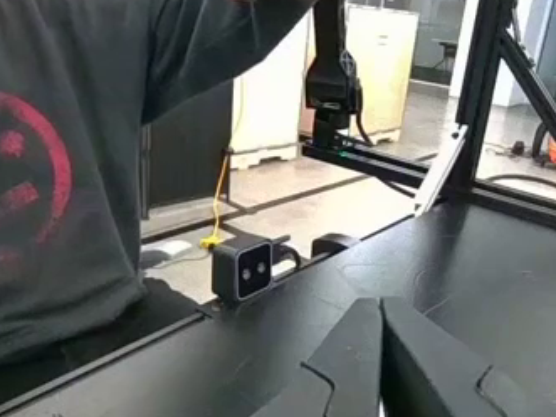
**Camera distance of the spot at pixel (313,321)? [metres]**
0.437 m

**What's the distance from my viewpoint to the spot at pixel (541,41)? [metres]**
4.327 m

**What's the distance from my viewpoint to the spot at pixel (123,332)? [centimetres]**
78.2 cm

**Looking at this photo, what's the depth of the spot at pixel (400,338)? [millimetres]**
82 mm

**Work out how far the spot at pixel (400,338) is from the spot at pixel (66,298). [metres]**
0.679 m

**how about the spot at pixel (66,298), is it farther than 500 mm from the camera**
Yes

